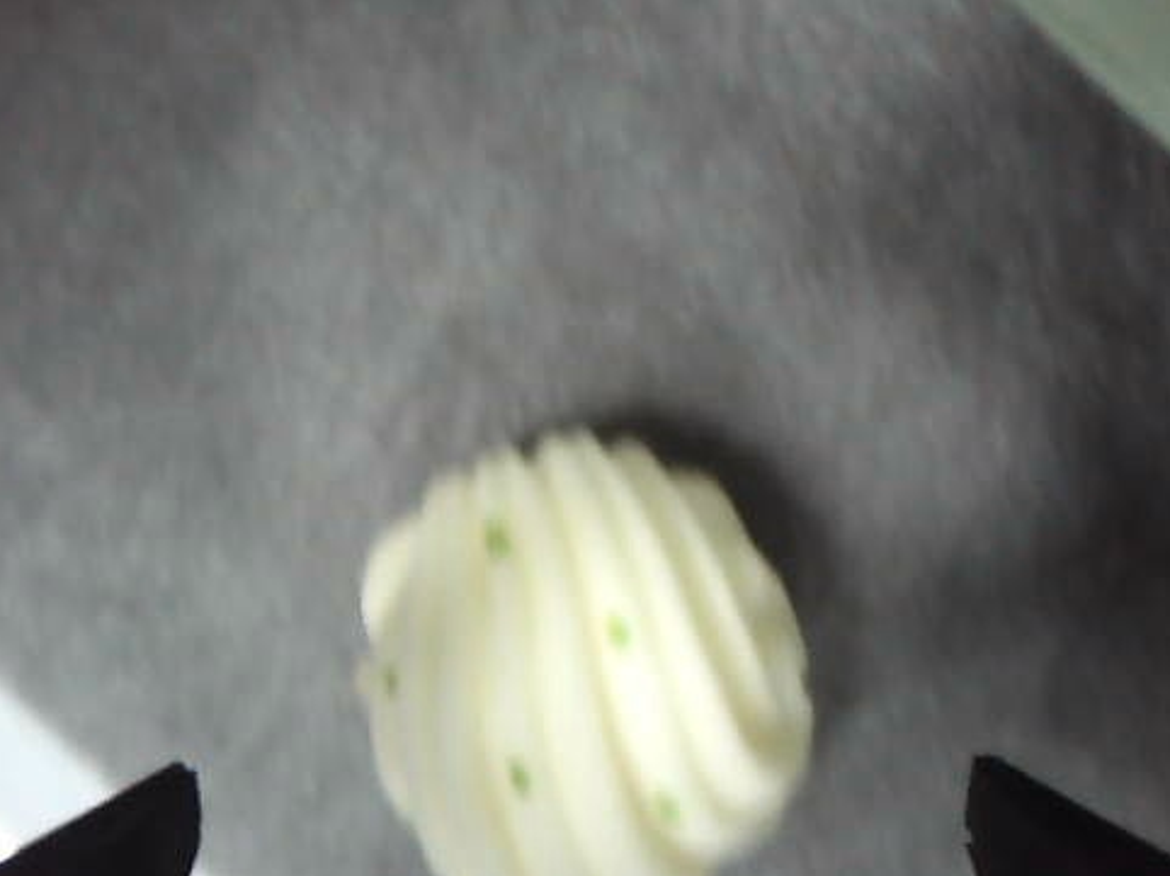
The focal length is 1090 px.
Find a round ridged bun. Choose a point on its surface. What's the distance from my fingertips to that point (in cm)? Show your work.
Where the fingertips would meet: pixel (591, 798), depth ≈ 12.3 cm
Round ridged bun: pixel (588, 687), depth ≈ 11.8 cm
Ahead = object depth - fingertip depth = 11.8 - 12.3 = -0.5 cm
Right of the fingertips ≈ 0.0 cm
Down from the fingertips ≈ -1.3 cm
Straight-line distance = √(ahead² + right² + down²) = √((-0.5)² + 0.0² + (-1.3)²) = 1.4 cm
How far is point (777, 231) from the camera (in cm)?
13.1
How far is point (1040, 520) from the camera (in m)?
0.13
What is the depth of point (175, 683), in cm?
15.7
